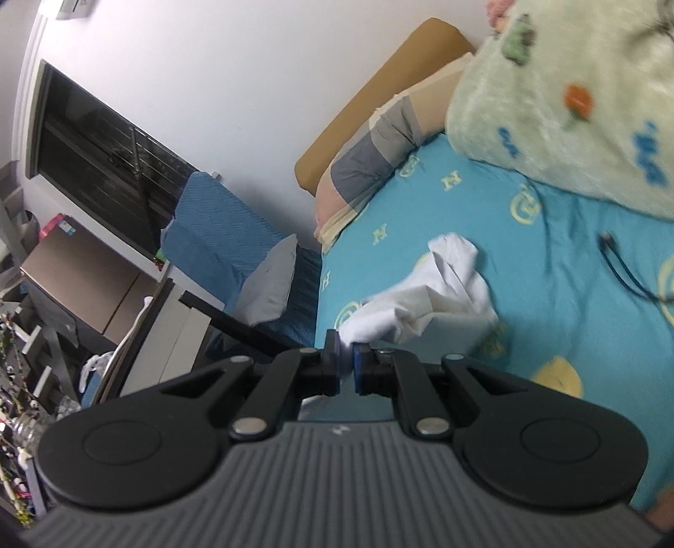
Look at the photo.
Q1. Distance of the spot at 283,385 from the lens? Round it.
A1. 7 centimetres

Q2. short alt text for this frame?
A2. Gripper holding white cloth over a bed

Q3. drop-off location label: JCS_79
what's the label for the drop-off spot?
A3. JCS_79

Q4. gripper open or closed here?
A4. It's mostly closed, with white cloth between the fingers.

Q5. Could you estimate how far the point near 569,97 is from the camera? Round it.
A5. 24 centimetres

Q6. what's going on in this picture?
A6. A black gripper has hold of a white cloth above a bed with a teal sheet, with pillows, a blue-covered seat and a cluttered area around it.

